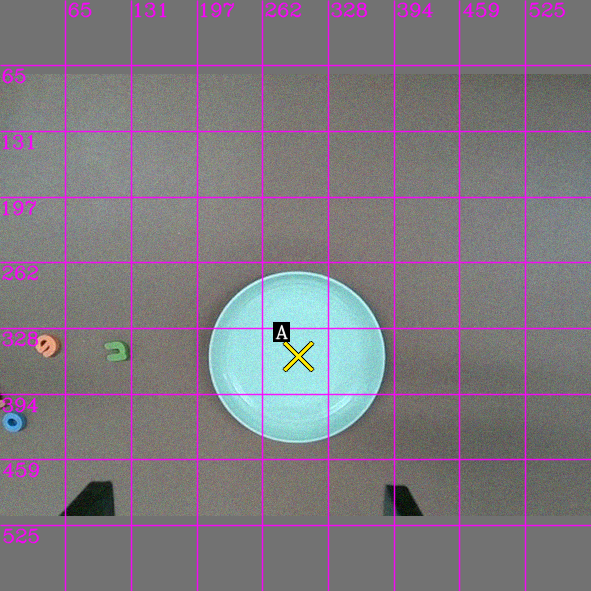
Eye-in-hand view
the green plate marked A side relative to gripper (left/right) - Right
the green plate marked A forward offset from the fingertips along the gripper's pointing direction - 371 millimeters
